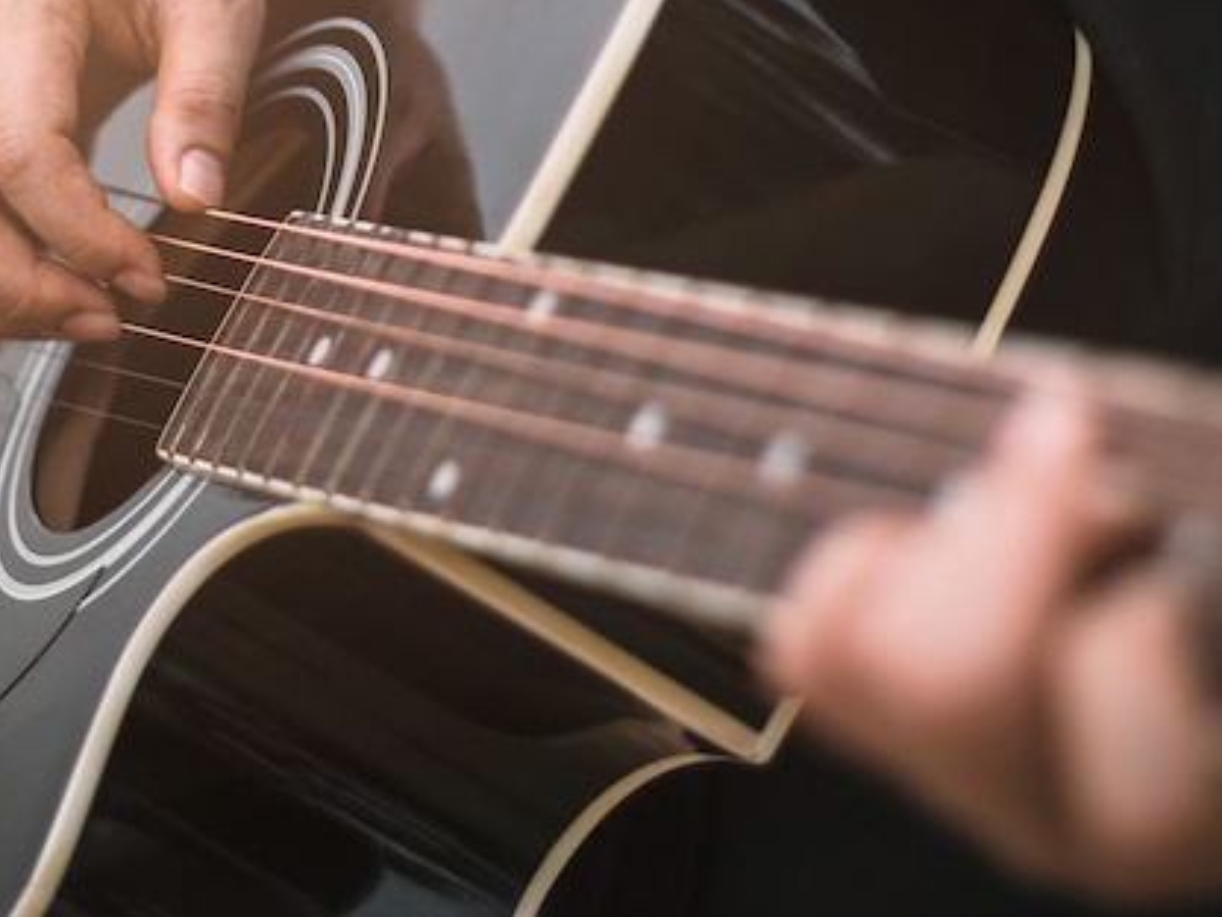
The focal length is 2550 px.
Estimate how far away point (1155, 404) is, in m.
0.328
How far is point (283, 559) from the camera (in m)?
0.460
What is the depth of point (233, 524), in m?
0.459
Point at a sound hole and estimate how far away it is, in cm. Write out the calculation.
Pixel: (160, 360)
Opposite edges: (45, 524), (304, 116)
Apparent span = sqrt((304 - 45)^2 + (524 - 116)^2) = 483 px
Physical span: about 9.8 cm
Depth = focal length * physical span / apparent span = 2550 * 9.8 / 483 = 51.7 cm
